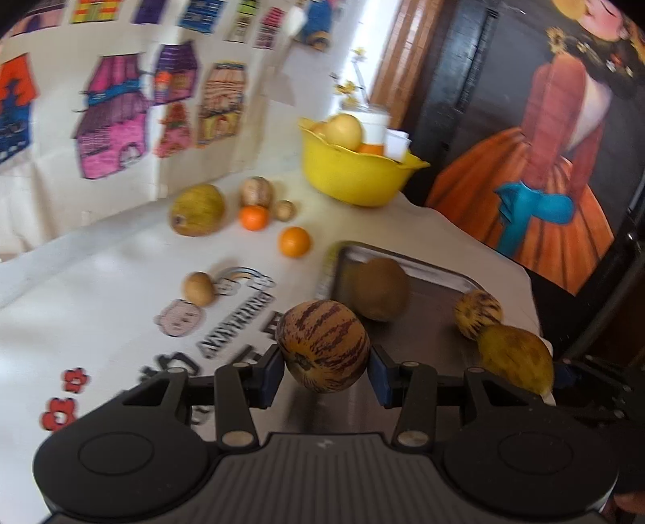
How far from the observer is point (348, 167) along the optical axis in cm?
40.2

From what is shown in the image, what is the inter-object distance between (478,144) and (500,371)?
693mm

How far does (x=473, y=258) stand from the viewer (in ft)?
1.51

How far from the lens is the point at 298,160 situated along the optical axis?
1.746 feet

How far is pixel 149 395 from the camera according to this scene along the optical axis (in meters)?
0.08

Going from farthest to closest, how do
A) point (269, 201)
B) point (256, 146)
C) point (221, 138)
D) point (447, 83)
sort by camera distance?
point (447, 83)
point (256, 146)
point (269, 201)
point (221, 138)

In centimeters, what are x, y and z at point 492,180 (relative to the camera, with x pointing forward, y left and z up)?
(68.4, -45.1, 26.7)

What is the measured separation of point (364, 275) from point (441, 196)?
0.62m

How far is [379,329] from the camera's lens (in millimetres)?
269

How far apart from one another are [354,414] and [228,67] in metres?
0.37

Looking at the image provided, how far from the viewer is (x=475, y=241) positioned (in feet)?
1.74

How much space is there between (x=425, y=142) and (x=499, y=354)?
26.95 inches

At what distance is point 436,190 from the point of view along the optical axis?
2.502ft

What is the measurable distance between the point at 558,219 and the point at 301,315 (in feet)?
2.85

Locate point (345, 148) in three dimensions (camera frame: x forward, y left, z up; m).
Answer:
(0.381, -0.029, 0.180)

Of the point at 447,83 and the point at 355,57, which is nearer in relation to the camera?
the point at 355,57

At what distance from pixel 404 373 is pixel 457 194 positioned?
2.525 ft

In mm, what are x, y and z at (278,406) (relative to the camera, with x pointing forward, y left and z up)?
(186, 31, -84)

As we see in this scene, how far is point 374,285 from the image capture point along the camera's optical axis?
0.26m

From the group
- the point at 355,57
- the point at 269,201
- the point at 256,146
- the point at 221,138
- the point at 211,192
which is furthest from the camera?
the point at 355,57

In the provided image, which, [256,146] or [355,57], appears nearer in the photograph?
[256,146]

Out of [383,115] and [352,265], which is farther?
[383,115]

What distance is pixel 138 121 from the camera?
0.21 metres
